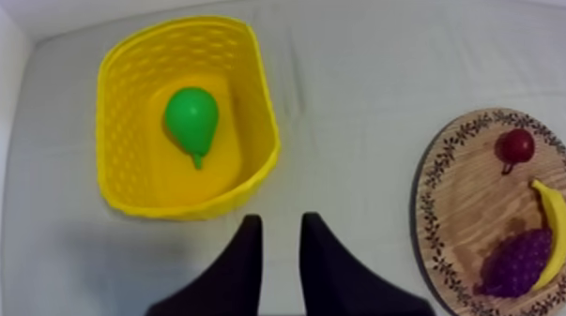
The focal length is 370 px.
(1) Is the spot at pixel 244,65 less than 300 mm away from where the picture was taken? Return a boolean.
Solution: False
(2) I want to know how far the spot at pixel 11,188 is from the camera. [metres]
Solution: That's 0.453 m.
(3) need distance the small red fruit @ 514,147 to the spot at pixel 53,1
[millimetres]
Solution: approx 745 mm
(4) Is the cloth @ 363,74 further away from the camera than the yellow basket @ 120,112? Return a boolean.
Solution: True
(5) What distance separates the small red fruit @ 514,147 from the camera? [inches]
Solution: Roughly 17.1 in from the viewpoint.
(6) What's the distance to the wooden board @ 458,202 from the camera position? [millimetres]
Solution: The wooden board @ 458,202 sits about 447 mm away.
